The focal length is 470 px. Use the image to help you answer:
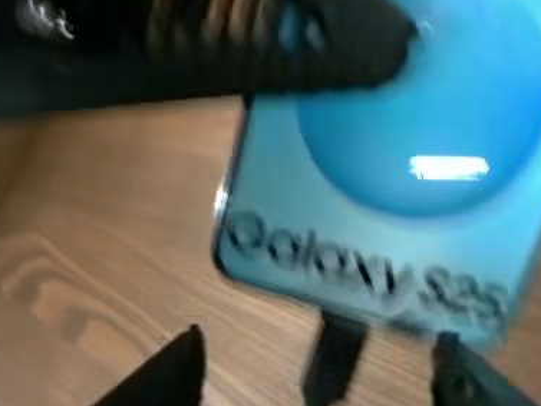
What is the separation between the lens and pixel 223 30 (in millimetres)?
82

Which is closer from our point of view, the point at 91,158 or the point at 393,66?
the point at 393,66

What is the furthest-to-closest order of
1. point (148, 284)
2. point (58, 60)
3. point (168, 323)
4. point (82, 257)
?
point (82, 257), point (148, 284), point (168, 323), point (58, 60)

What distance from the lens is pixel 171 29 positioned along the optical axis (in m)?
0.08

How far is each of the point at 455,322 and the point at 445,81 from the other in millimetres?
52

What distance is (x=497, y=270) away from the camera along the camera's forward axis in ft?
0.31

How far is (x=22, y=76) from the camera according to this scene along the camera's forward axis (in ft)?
0.26

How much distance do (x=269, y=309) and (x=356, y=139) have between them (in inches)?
15.33

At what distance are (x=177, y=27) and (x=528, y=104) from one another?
0.07 metres

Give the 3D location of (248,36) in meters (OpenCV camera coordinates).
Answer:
(-0.004, -0.030, 0.083)

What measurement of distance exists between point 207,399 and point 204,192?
22.8 centimetres

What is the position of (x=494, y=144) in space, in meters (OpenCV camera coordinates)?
(0.046, -0.012, 0.091)

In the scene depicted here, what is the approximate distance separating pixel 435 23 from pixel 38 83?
73 millimetres

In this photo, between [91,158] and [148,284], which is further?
[91,158]

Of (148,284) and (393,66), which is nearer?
(393,66)

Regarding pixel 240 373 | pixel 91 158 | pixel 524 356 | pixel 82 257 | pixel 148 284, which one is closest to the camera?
pixel 524 356

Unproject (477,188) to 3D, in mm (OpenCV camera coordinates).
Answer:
(43, -3, 94)

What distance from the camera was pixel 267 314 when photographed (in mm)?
467

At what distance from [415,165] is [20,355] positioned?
2.299ft

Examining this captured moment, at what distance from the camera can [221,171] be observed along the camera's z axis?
566 mm

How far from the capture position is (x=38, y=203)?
76.3 centimetres

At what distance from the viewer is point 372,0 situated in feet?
0.27

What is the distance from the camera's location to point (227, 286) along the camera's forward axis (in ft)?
1.66
